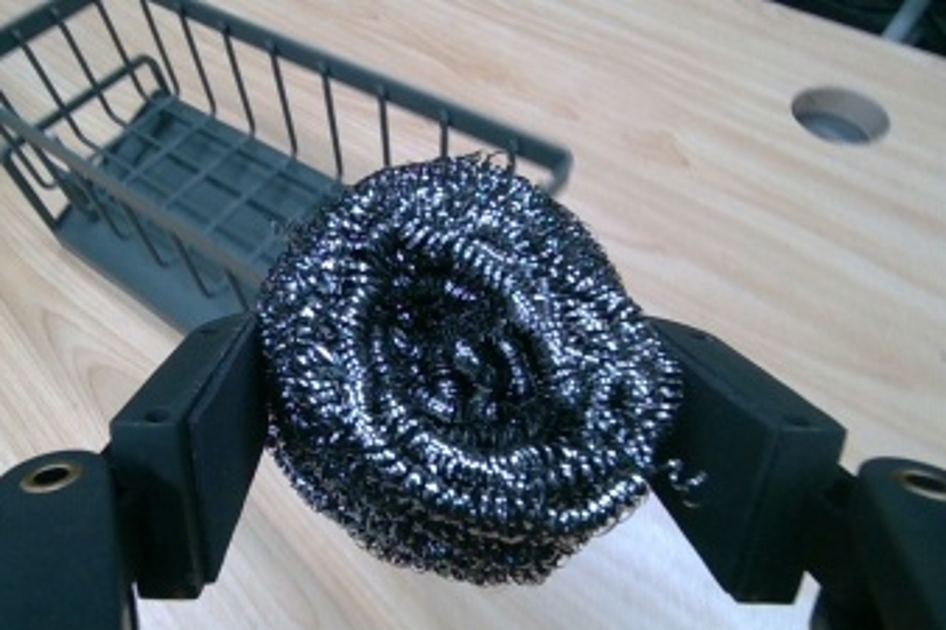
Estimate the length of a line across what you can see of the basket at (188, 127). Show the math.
Real size ≈ 13.3 cm
Edge pixels: (171, 320), (285, 37)
Size in pixels = √((285 - 171)² + (320 - 37)²) = 305 px
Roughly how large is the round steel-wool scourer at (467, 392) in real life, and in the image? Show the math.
Real size ≈ 5.8 cm
Edge pixels: (323, 207), (583, 541)
Size in pixels = √((583 - 323)² + (541 - 207)²) = 423 px
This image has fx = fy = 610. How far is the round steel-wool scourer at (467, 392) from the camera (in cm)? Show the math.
Depth = focal length × real size / size in pixels = 610 × 5.8 / 423 = 8.4 cm
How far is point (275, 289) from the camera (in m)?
0.089
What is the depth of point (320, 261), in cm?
8.6
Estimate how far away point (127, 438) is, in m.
0.067
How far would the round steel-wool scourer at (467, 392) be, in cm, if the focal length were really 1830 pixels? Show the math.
Depth = focal length × real size / size in pixels = 1830 × 5.8 / 423 = 25.1 cm
